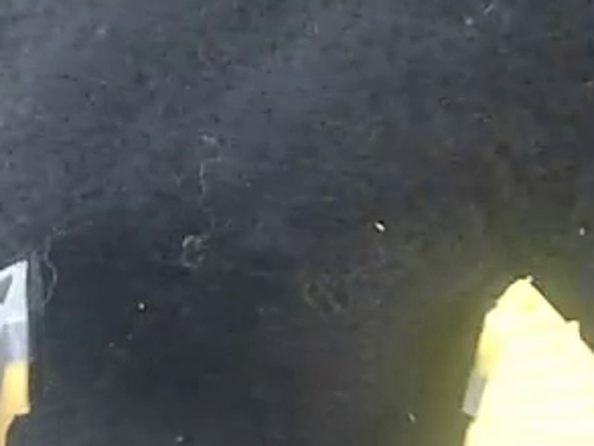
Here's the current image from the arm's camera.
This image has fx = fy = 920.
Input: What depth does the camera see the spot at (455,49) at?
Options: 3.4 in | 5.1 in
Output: 5.1 in
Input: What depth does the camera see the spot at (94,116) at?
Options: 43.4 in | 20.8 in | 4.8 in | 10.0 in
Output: 4.8 in
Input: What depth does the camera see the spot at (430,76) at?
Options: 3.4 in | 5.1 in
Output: 5.1 in
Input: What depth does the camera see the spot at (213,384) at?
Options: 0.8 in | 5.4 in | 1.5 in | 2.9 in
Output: 5.4 in
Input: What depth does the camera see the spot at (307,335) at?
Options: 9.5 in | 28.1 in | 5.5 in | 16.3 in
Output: 5.5 in
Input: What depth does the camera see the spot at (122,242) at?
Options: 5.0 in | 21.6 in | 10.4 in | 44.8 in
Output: 5.0 in
